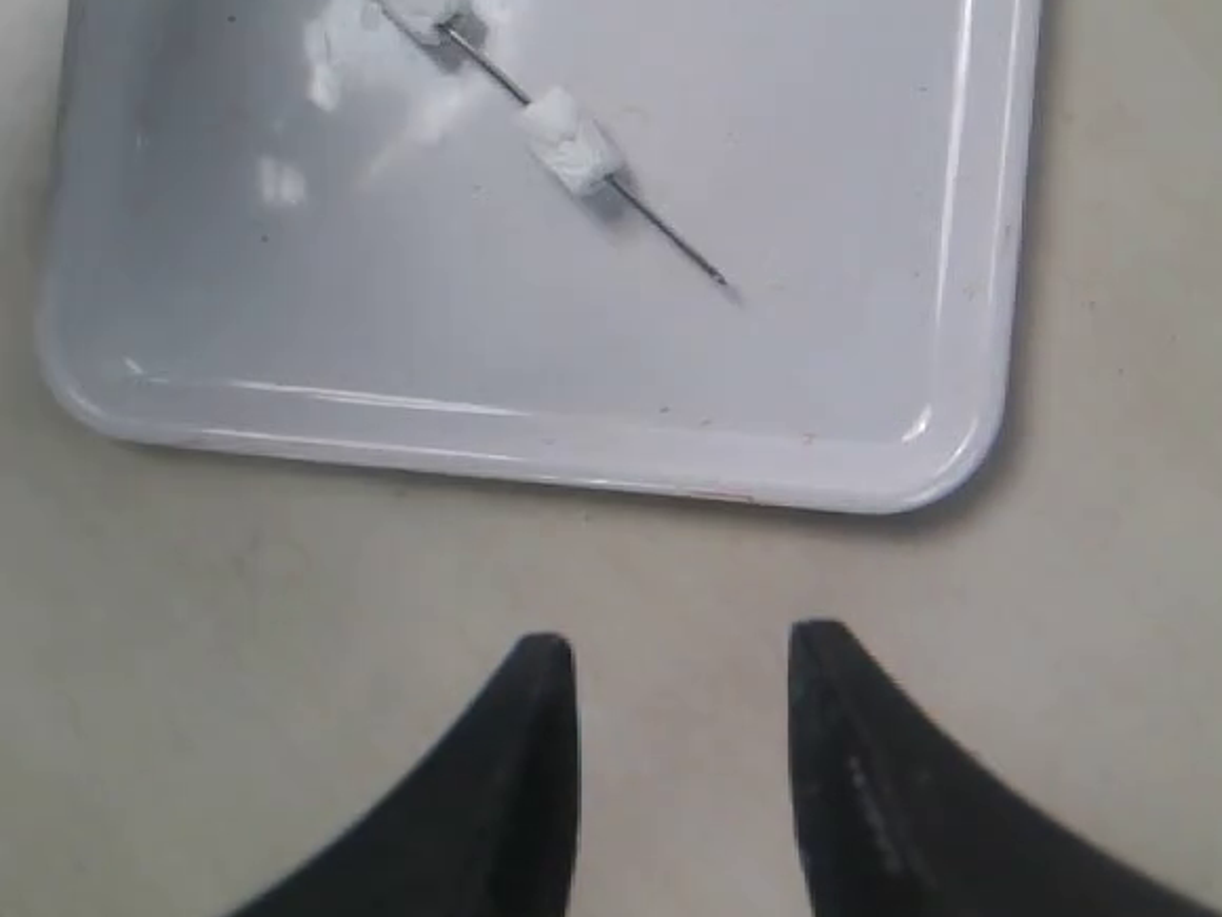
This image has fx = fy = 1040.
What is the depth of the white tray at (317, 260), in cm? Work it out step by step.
Physical span ≈ 26.2 cm
Opposite edges: (60, 160), (1017, 244)
Span in the image = √((1017 − 60)² + (244 − 160)²) = 961 px
Depth = focal length × physical span ÷ span in the image = 1040 × 26.2 ÷ 961 = 28.4 cm
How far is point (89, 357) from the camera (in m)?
0.293
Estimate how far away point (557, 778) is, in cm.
10.2
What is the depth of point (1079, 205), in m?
0.273
